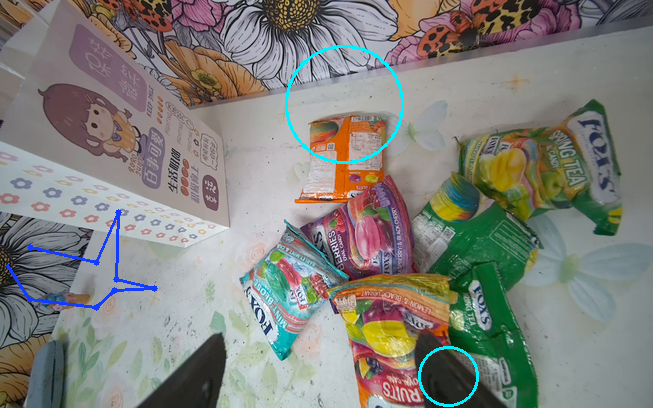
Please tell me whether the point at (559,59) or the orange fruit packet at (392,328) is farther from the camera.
Comparing how far the point at (559,59) and the orange fruit packet at (392,328) are from the camera, the farther is the point at (559,59).
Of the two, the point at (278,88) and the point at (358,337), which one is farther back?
Of the point at (278,88) and the point at (358,337), the one sitting further away is the point at (278,88).
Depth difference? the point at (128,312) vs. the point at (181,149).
The extra depth of the point at (128,312) over the point at (181,149) is 0.082 meters.
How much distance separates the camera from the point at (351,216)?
In camera coordinates, the point at (351,216) has a depth of 0.307 meters.
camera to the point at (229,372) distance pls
The depth of the point at (229,372) is 0.349 meters.
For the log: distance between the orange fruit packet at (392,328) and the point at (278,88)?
The straight-line distance between the orange fruit packet at (392,328) and the point at (278,88) is 0.502 meters.
